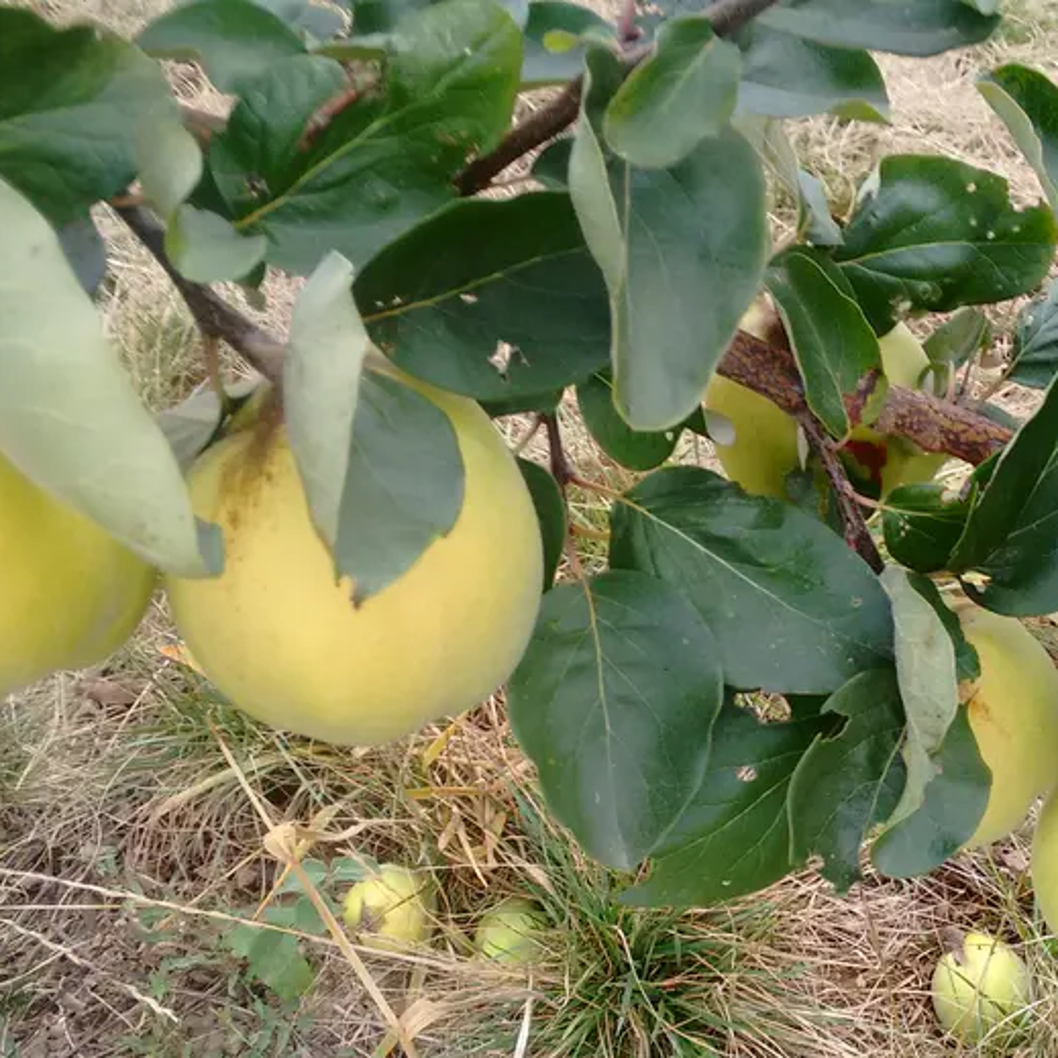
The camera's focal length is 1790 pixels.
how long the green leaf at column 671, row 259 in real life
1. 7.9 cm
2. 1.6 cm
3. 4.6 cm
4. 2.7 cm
1

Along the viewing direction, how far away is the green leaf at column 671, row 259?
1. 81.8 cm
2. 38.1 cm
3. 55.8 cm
2

